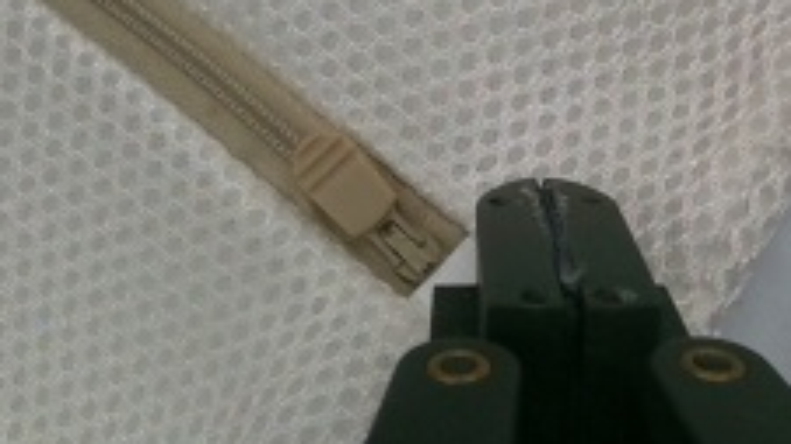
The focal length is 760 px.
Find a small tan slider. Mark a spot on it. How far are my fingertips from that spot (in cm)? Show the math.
Where the fingertips would meet: at (555, 281), depth: about 11.2 cm
Small tan slider: at (355, 187), depth: about 10.3 cm
Forward = object depth - fingertip depth = 10.3 - 11.2 = -0.9 cm
Right of the fingertips: about -2.8 cm
Down from the fingertips: about -1.3 cm
Straight-line distance = sqrt(forward^2 + right^2 + down^2) = sqrt((-0.9)^2 + (-2.8)^2 + (-1.3)^2) = 3.2 cm
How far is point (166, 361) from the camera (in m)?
0.101
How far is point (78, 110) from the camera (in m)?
0.109
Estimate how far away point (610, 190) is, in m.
0.101
